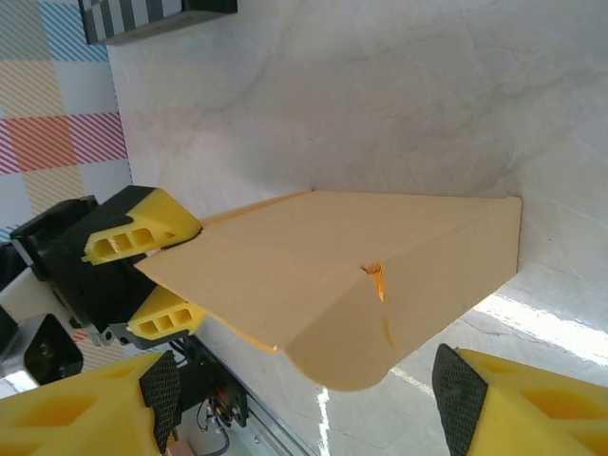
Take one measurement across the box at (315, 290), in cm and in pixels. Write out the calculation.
Actual size ≈ 14.1 cm
Edges: (165, 286), (487, 295)
Size in the image = √((487 − 165)² + (295 − 286)²) = 322 px
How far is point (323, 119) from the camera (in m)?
0.264
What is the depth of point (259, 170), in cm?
34.5
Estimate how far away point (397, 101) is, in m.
0.214
